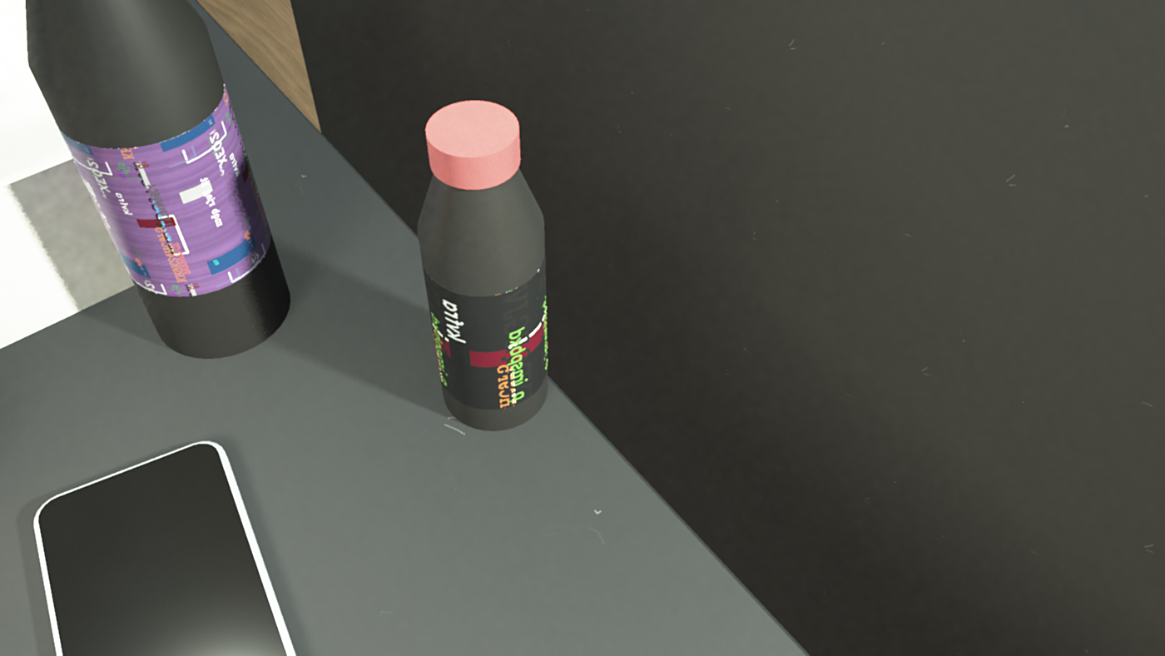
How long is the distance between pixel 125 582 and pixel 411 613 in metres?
0.102

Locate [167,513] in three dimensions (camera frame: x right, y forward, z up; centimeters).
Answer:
(-15.6, 35.9, -7.0)

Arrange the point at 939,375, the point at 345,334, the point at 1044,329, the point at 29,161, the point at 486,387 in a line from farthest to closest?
the point at 939,375
the point at 1044,329
the point at 29,161
the point at 345,334
the point at 486,387

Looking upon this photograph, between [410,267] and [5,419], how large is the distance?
182 mm

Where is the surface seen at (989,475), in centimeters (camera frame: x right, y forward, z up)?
(26.6, 62.5, -9.7)

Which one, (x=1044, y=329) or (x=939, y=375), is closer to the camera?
(x=1044, y=329)

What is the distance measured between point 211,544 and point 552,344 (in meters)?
0.784

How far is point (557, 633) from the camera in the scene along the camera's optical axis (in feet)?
1.111

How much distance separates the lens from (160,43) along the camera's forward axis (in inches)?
12.56

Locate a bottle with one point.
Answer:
(484,268)

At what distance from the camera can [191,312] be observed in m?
0.397

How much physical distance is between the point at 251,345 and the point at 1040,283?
0.411 metres

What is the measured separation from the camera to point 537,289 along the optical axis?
35.0cm

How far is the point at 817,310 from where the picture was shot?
69.2 centimetres

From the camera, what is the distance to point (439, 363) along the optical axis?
38.2cm

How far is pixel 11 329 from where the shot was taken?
42.0 centimetres

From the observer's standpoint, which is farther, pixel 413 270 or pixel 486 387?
pixel 413 270

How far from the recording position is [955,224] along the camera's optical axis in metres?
0.552
